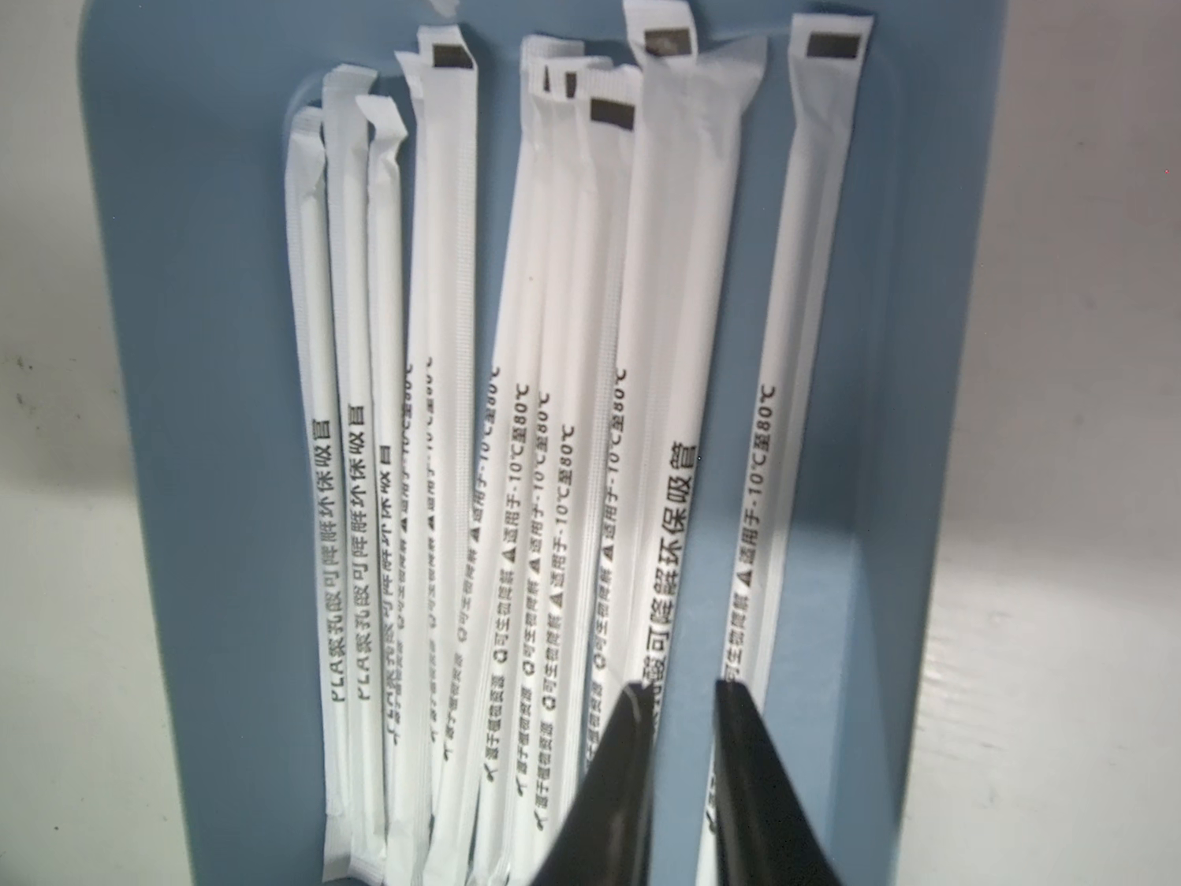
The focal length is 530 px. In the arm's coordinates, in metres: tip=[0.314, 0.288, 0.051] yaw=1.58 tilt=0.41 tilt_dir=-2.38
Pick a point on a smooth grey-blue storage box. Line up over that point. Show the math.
Smooth grey-blue storage box: pixel (219, 24)
Where the gripper would land: (715, 604)
Error right in the image ~ -0.115 m
Error up in the image ~ 0.127 m
Image right, in the arm's axes = (cos(yaw), sin(yaw)) = (cos(1.58), sin(1.58)) = (-0.009, 1.000)
Image up, in the arm's axes = (-sin(yaw), cos(yaw)) = (-1.000, -0.009)
Move = error right * image right + error up * image up = -0.115 * (-0.009, 1.000) + 0.127 * (-1.000, -0.009) = (-0.126, -0.116) m
Target = tip + move = (0.314, 0.288) + (-0.126, -0.116) = (0.188, 0.172) m
Length of the move = sqrt((-0.126)**2 + (-0.116)**2) = 0.171 m
Lined up to begin with (within 0.02 m)? 0.171 >= 0.02, so no
